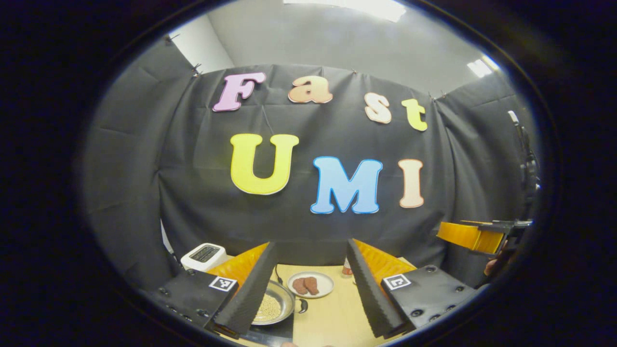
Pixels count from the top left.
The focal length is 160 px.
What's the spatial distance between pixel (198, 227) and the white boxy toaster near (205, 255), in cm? I'd say 30.3 cm.
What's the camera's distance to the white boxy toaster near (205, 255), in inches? It's roughly 17.3 in from the lens.
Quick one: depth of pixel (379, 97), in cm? 81.4 cm from the camera.
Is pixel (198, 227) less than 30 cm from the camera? No
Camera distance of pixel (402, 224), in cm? Around 70.0 cm.
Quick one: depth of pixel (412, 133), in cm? Roughly 77.2 cm.
